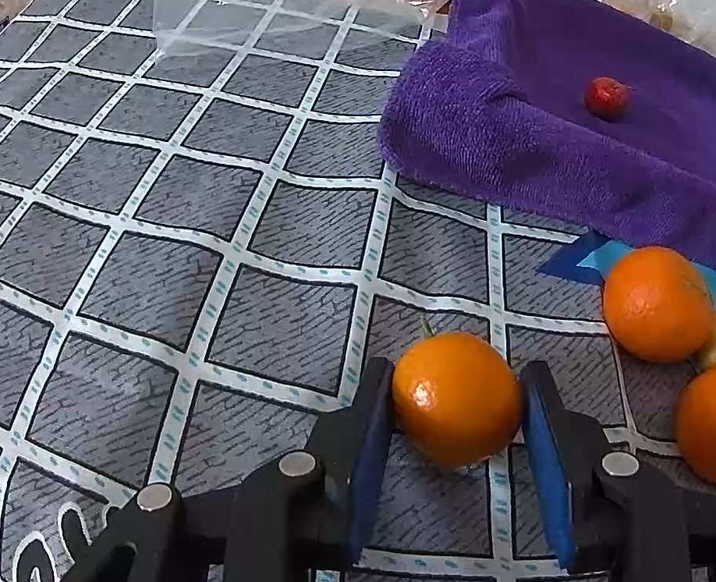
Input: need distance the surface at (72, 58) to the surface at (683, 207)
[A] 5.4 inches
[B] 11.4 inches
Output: [B]
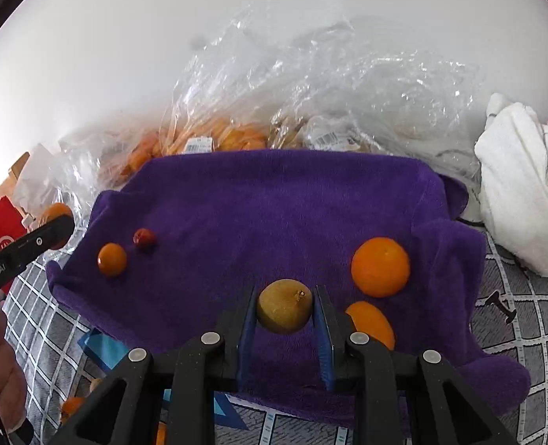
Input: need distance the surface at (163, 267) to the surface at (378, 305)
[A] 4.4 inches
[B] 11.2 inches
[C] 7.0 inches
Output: [C]
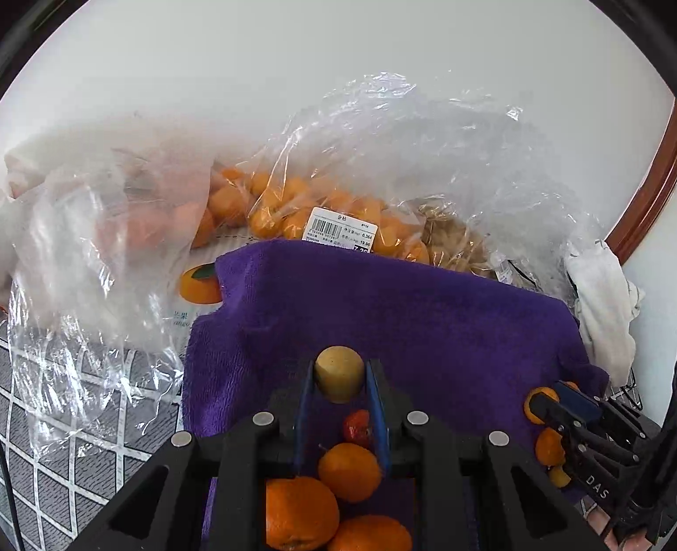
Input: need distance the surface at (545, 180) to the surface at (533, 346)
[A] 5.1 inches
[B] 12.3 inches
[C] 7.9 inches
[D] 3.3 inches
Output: [C]
